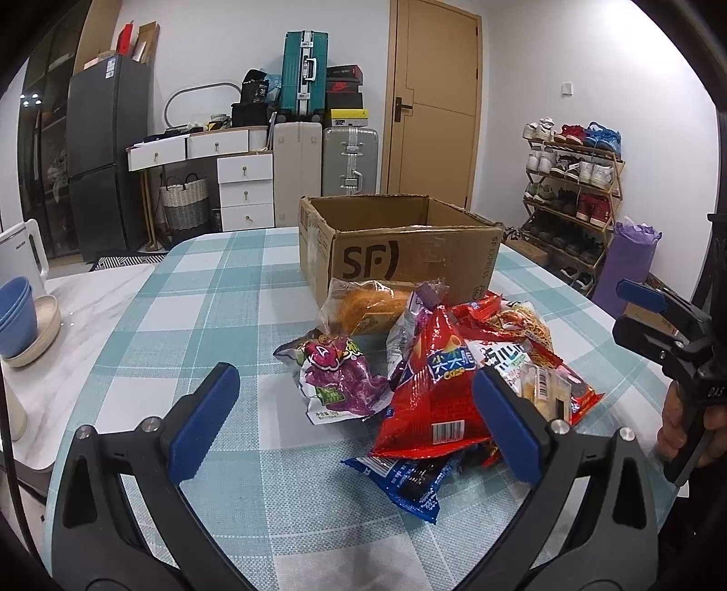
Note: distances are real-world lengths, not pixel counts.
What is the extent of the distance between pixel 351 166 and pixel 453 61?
2041mm

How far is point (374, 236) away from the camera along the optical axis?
29.4 centimetres

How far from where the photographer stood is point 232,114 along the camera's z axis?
1700 millimetres

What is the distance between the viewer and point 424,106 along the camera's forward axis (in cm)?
255.6

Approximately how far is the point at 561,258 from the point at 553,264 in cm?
11.5

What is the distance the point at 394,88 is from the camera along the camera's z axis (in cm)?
238.3

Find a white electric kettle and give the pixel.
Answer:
(25, 254)

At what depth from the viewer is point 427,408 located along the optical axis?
0.165 m

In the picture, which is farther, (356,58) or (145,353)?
(356,58)

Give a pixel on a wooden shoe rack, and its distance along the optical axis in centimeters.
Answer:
(575, 191), 162.0 centimeters

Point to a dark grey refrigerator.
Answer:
(106,154)

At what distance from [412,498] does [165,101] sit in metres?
3.079

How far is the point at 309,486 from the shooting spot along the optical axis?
0.168 meters

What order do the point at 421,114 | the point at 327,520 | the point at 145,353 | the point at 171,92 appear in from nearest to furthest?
1. the point at 327,520
2. the point at 145,353
3. the point at 171,92
4. the point at 421,114

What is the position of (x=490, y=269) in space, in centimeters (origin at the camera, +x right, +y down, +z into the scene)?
(20.0, -2.2, 37.8)

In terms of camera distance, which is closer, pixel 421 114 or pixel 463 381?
pixel 463 381

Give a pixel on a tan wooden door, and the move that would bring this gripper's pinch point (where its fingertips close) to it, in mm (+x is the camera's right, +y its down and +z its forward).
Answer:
[433,100], offset (881, -2091, 2408)

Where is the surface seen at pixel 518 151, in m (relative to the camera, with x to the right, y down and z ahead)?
(1.765, -1.438, 2.396)

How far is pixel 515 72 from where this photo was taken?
2055 mm

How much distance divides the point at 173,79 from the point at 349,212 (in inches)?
108.67

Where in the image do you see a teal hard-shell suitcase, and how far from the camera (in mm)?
(303, 73), 1696 mm

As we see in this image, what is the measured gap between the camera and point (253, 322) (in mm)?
356
